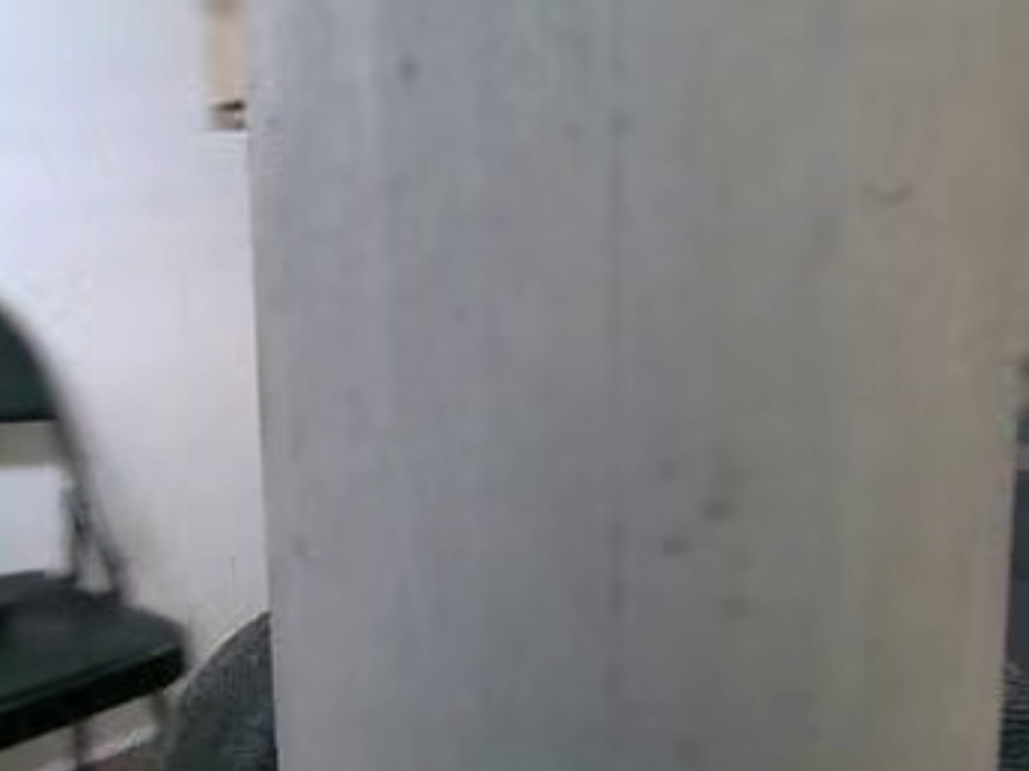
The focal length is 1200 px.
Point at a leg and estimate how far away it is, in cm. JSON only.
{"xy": [637, 510], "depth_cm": 5.4}
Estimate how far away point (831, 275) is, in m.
0.06
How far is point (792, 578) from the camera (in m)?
0.06
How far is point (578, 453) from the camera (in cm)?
5.4
